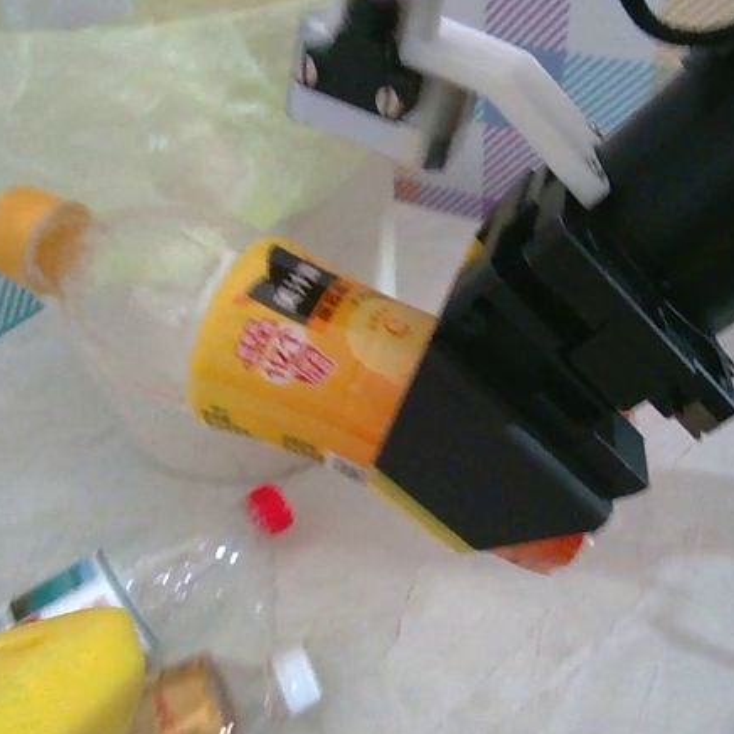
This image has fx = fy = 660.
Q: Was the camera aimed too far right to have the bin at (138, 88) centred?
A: Yes
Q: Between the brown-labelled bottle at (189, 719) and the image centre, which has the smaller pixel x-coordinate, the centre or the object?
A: The object
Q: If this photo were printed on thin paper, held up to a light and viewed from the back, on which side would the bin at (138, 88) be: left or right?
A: Right
